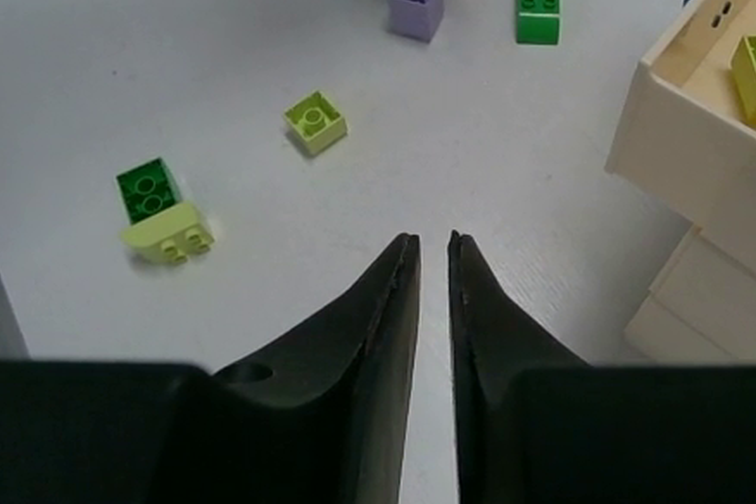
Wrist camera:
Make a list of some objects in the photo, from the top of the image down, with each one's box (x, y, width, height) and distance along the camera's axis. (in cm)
green toy block: [285, 91, 62, 64]; 48.4 cm
green toy block: [116, 159, 64, 65]; 45.4 cm
yellow-green toy block: [121, 202, 93, 62]; 42.5 cm

